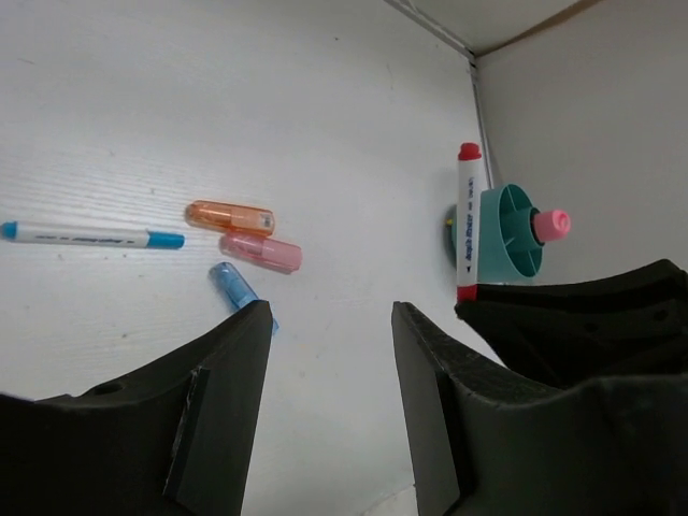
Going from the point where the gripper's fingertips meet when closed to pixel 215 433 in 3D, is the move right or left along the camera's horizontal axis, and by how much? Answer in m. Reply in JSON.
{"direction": "left", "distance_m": 0.022}

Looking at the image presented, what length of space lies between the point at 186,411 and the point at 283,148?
0.42 metres

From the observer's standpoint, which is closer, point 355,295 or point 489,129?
point 355,295

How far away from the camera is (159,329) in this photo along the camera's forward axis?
34.1cm

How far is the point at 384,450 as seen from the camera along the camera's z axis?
0.49m

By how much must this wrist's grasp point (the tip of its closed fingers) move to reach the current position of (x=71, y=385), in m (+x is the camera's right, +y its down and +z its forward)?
(-0.189, 0.069, 0.144)

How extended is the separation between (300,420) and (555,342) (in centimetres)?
26.5

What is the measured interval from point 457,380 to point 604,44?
0.90 m

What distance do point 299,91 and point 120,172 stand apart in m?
0.24

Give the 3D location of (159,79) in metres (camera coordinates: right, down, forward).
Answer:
(-0.168, -0.166, 0.375)

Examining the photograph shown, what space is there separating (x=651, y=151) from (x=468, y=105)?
315 millimetres

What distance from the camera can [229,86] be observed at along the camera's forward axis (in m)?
0.42

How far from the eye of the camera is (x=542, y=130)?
2.647ft

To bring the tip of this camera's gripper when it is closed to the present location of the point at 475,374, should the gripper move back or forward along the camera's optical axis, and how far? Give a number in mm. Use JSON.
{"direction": "back", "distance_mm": 68}

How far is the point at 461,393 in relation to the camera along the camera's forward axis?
2.68 inches

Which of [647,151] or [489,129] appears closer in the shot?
[647,151]

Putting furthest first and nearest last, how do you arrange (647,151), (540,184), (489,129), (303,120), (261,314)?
(489,129) → (540,184) → (647,151) → (303,120) → (261,314)

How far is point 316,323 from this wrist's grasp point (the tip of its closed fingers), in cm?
31.0

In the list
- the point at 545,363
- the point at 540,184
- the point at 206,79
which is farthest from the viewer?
the point at 540,184

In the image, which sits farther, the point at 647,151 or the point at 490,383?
the point at 647,151

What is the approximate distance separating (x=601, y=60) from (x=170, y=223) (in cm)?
79.0

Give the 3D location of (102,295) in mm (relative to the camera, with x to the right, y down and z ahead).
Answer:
(-185, 23, 317)

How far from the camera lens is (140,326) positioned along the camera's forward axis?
1.087 ft

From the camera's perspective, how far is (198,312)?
1.200 ft

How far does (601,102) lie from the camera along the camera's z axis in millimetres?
743

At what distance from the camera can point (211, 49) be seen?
0.42m

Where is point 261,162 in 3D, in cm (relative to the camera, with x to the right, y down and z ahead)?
(-8.9, -10.6, 43.8)
